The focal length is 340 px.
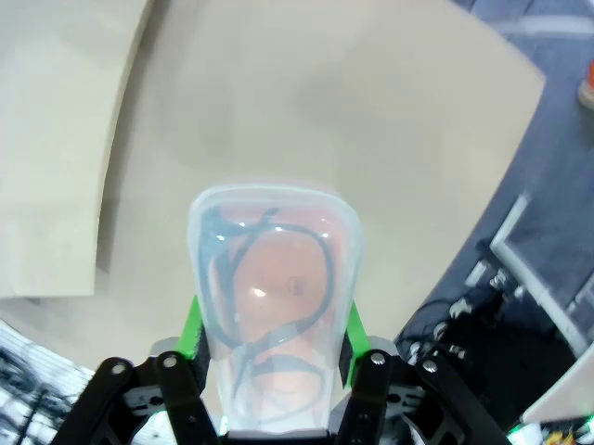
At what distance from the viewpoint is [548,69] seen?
38.20 inches

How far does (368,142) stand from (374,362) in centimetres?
21.3

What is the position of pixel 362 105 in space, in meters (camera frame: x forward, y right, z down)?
(0.262, 0.054, -0.103)

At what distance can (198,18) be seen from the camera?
8.77 inches

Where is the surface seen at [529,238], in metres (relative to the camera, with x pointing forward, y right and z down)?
(1.335, 1.106, 0.046)

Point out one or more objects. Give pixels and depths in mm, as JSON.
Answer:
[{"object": "pink case", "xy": [274, 297], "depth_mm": 116}]

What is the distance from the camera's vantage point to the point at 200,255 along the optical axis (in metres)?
0.11

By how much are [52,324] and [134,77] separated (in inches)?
14.30

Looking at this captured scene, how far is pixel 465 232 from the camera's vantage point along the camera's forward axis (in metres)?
0.32

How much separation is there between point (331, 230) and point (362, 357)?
4.5 cm

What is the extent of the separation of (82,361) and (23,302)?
0.13 m

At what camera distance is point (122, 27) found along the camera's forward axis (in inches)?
7.49

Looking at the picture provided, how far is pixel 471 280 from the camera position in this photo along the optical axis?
143.2 cm

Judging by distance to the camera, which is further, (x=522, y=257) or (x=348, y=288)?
(x=522, y=257)

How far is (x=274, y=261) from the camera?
11.2cm

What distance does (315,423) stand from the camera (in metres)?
0.14

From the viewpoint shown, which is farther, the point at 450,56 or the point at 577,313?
the point at 577,313

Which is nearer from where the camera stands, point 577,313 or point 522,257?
point 522,257
